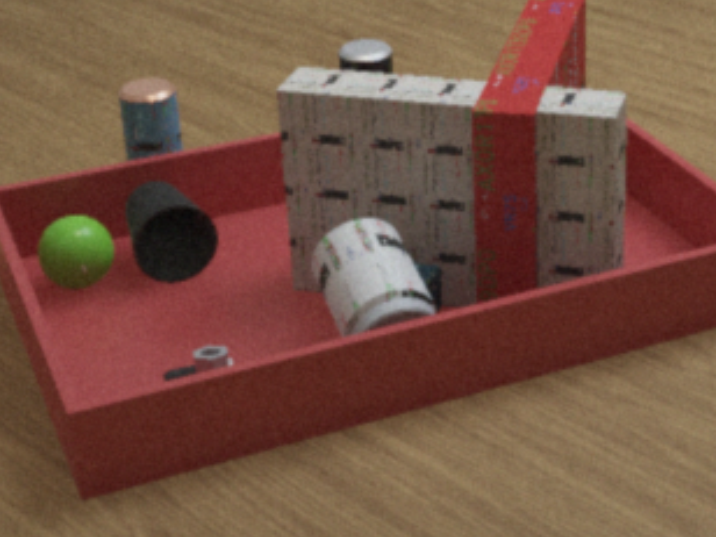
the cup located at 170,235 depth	1.5m
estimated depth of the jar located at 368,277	1.2m
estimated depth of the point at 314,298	1.4m
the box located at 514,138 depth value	1.3m
